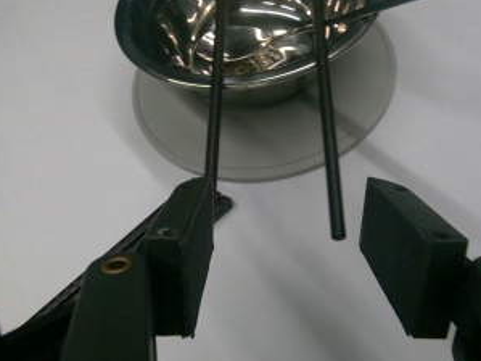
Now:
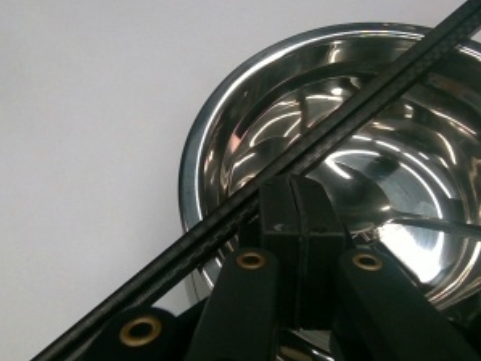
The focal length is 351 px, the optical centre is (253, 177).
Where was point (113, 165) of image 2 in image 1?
[83, 55]
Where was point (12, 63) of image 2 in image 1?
[5, 3]
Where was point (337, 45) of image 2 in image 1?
out of view
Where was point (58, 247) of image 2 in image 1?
[45, 106]
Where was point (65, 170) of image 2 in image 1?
[48, 62]
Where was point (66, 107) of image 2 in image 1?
[48, 25]
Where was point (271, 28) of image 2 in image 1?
out of view
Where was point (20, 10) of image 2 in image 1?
out of view
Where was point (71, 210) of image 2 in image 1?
[54, 85]
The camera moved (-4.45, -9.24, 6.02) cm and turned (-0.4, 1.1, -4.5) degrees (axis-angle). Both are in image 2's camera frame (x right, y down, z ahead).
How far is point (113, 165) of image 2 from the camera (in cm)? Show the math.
Match in image 1: (83, 55)
Lens distortion: small
With the camera's turn undone = (83, 55) rotated by (0.4, -1.1, 4.5) degrees = (85, 38)
Shift in y = 38 − 165 = -127 px
Pixels from centre = 38 − 177 = -139 px
Depth = (focal length × move down − pixels from centre × move ahead) / shift = (351 × (-9.24) − (-139) × 6.02) / (-127) = (-3243.24 − (-836.78)) / (-127) = -2406.46 / (-127) = 18.9 cm
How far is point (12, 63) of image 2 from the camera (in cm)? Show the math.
Match in image 1: (5, 3)
Lens distortion: small
With the camera's turn undone = (5, 3) rotated by (0.4, -1.1, 4.5) degrees = (9, -22)
Shift in y = -22 − 63 = -85 px
Pixels from centre = -22 − 177 = -199 px
Depth = (focal length × move down − pixels from centre × move ahead) / shift = (351 × (-9.24) − (-199) × 6.02) / (-85) = (-3243.24 − (-1197.98)) / (-85) = -2045.26 / (-85) = 24.1 cm
